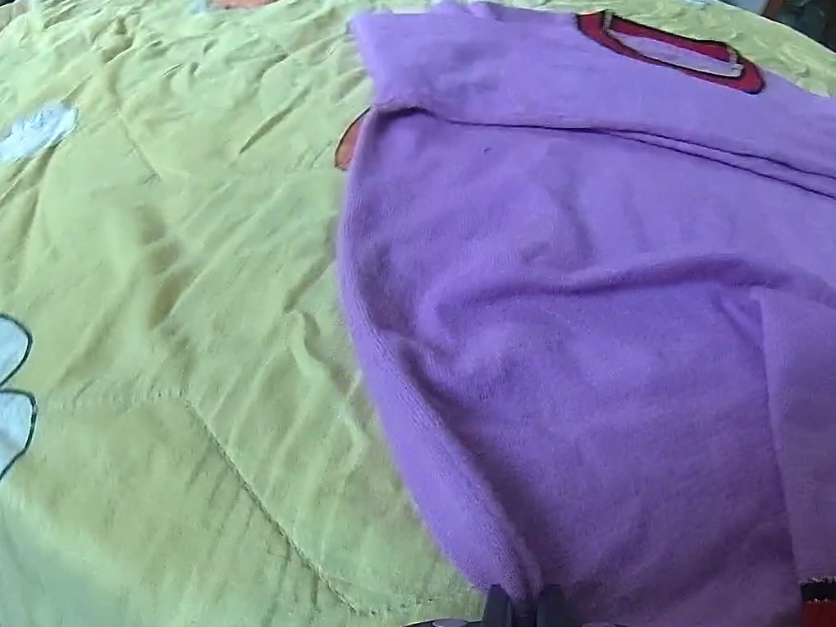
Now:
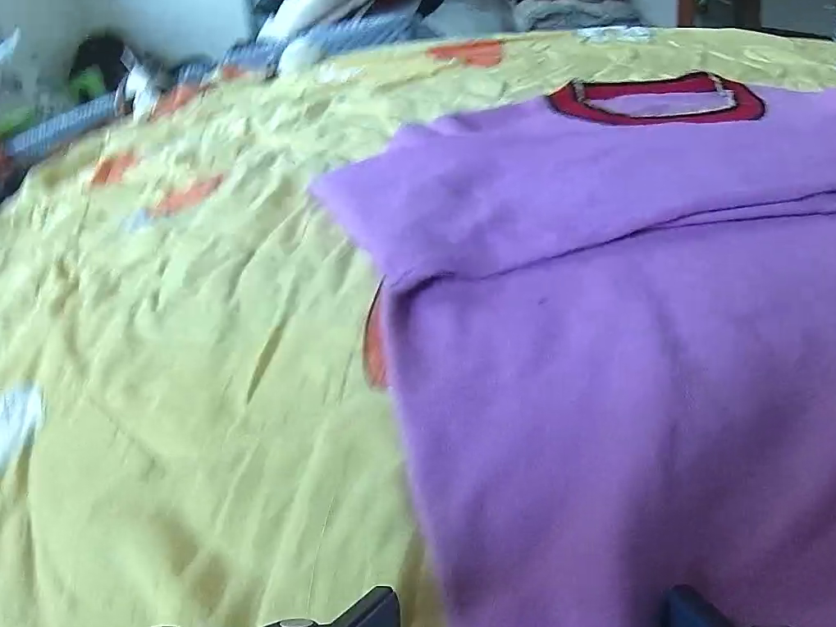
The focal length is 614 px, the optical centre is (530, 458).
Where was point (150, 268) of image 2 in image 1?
[198, 45]
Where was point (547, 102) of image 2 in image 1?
[575, 19]
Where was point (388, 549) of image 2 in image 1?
[300, 261]
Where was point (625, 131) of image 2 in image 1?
[626, 61]
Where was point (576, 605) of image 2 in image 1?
[412, 325]
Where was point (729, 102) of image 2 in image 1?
[735, 73]
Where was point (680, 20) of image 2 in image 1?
[765, 9]
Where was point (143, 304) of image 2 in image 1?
[183, 69]
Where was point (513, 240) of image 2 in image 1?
[486, 103]
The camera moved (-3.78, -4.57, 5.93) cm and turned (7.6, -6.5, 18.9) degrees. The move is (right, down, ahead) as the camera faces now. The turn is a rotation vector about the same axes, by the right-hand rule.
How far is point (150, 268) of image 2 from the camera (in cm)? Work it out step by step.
Match in image 1: (198, 45)
Lens distortion: too large to triangulate
Depth by eye ~ 31.6 cm
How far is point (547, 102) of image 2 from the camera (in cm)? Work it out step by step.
Match in image 1: (575, 19)
Lens distortion: too large to triangulate
Depth by eye ~ 41.4 cm
